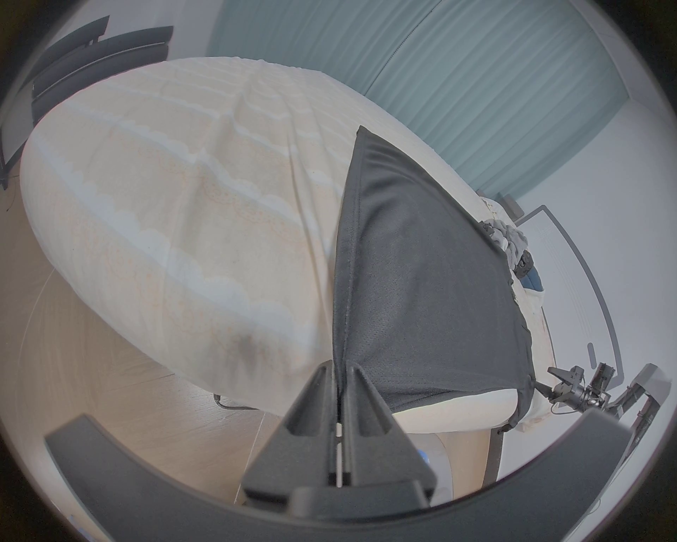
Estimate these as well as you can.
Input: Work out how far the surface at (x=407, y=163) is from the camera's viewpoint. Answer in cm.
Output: About 29 cm from the camera.
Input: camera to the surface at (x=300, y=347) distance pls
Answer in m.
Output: Maybe 0.10 m.
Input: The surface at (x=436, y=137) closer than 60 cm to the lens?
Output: no
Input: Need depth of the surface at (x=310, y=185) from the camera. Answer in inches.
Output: It's 6 in away.
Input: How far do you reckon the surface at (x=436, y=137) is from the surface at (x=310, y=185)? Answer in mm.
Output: They're about 1675 mm apart.
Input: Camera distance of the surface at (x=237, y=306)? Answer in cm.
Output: That's 9 cm.
